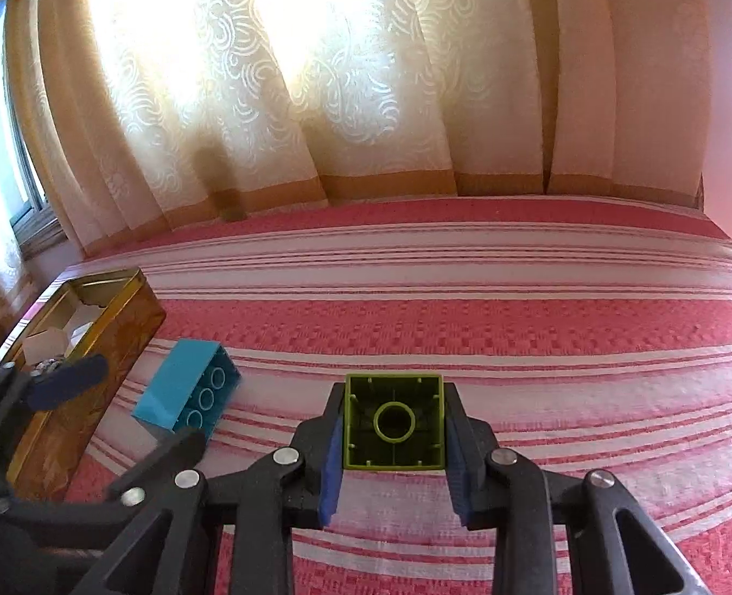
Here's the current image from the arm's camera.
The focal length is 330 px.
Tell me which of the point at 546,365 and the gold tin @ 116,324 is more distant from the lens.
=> The gold tin @ 116,324
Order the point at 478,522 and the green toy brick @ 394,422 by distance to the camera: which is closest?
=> The point at 478,522
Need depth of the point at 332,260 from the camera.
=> 29.3 cm
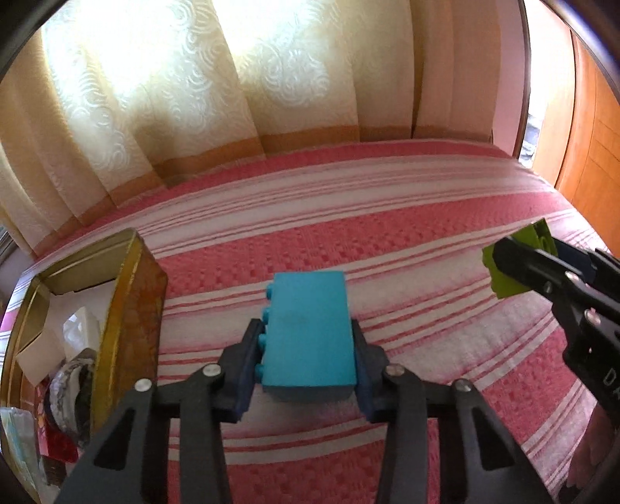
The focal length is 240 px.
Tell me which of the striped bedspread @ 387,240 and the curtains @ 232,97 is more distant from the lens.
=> The curtains
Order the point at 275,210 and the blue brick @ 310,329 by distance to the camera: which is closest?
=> The blue brick @ 310,329
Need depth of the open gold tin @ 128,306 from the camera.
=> 11.4 cm
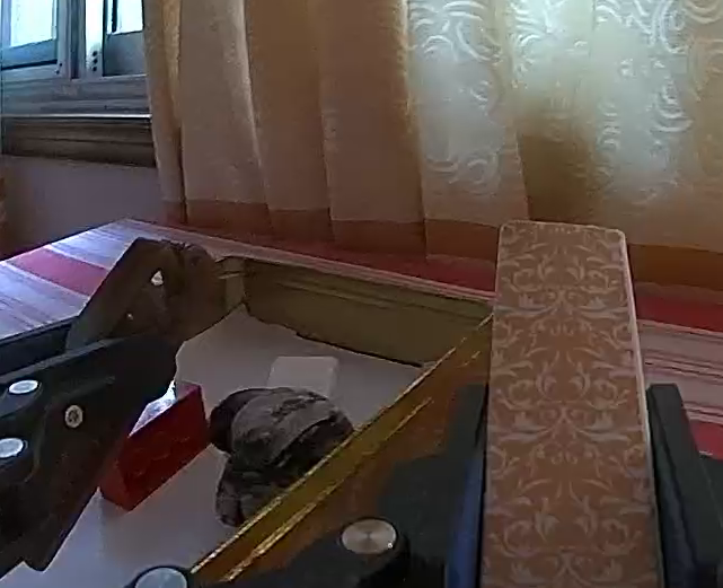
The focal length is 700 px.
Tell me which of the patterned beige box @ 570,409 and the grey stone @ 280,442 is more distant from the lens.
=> The grey stone
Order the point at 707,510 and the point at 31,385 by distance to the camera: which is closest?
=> The point at 707,510
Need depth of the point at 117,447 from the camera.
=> 16.6 cm
